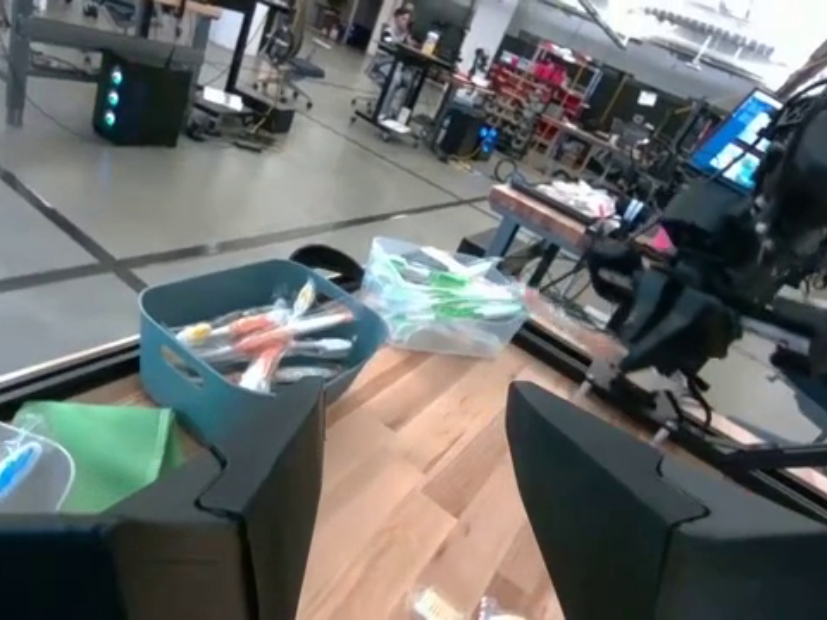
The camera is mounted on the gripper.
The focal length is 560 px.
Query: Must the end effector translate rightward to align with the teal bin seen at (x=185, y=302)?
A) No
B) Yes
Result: A)
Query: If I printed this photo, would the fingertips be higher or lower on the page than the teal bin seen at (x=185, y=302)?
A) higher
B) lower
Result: B)
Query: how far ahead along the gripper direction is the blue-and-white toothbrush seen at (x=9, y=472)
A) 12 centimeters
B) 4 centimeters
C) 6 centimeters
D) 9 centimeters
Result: A)
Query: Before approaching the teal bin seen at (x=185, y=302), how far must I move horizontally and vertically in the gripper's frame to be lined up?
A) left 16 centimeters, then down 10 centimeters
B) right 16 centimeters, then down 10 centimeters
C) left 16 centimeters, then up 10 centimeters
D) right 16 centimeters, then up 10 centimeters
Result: A)
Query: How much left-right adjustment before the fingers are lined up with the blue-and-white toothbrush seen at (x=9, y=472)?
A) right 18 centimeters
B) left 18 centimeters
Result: B)
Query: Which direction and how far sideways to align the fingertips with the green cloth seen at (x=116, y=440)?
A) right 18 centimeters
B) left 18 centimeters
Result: B)
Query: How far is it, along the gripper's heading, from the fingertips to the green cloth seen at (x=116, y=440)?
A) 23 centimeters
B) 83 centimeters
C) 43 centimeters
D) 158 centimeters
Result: A)
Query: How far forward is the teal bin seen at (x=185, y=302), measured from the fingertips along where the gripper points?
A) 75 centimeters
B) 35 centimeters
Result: B)
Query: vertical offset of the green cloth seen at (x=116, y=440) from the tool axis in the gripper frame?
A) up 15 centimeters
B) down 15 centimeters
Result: B)
